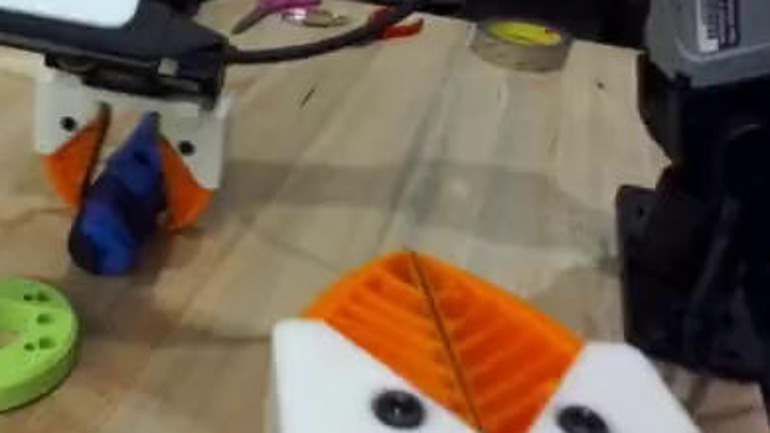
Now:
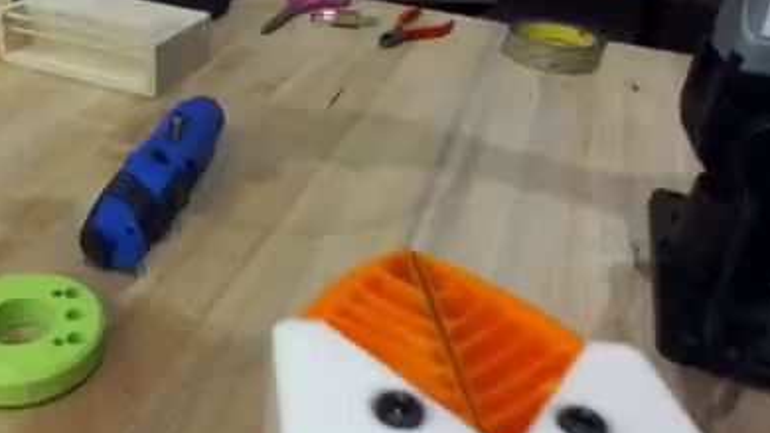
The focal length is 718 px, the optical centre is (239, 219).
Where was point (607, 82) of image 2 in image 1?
[573, 79]
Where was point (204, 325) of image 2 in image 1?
[178, 327]
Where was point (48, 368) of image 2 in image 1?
[19, 374]
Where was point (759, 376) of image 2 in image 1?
[726, 368]
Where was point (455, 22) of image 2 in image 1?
[424, 21]
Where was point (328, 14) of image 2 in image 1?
[299, 14]
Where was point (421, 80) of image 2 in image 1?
[392, 79]
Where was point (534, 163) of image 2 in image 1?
[503, 160]
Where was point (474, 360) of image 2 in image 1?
on the gripper
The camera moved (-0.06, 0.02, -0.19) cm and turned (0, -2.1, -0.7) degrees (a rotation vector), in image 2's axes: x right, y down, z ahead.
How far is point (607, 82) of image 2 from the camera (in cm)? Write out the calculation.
In image 1: (573, 79)
Lens distortion: small
Corrected for the turn = (573, 79) rotated by (0, 2.1, 0.7) degrees = (607, 81)
Shift in y = 81 - 82 = -1 px, too small to triangulate
Depth by eye: about 76.5 cm
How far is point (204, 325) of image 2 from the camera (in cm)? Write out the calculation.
In image 1: (178, 327)
Lens distortion: small
Corrected for the turn = (178, 327) rotated by (0, 2.1, 0.7) degrees = (203, 326)
Shift in x = 203 - 204 = -1 px, too small to triangulate
Depth by eye: about 41.6 cm
